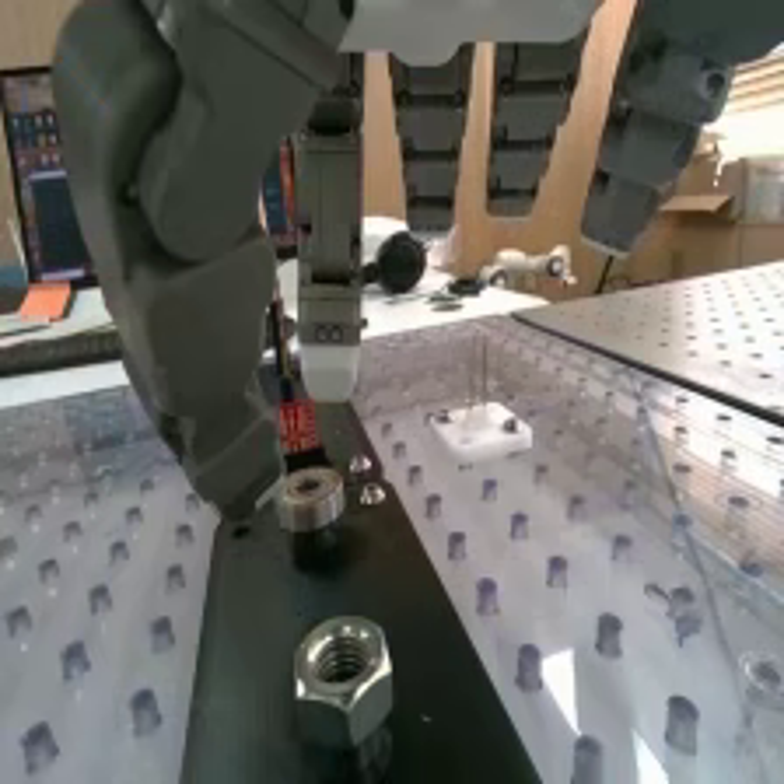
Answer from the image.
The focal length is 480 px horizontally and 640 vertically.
A point one quarter of the way from the large hex nut at (344, 666) toward the monitor lies on which side of the large hex nut at (344, 666), right or left?
=> left
Shifting my gaze from the monitor to the large hex nut at (344, 666) in this shot, do my eyes move left or right?
=> right
Suppose the large hex nut at (344, 666) and the monitor were aligned directly in front of the lens, one behind the other. Which would hide the other, the large hex nut at (344, 666) or the monitor?
=> the large hex nut
A scanner reads this picture one horizontal line at a time, beginning with the bottom line. Which of the large hex nut at (344, 666) or the monitor does it reach first?
=> the large hex nut
If someone said the large hex nut at (344, 666) is nearer the camera than the monitor, would they be right or wrong?
=> right
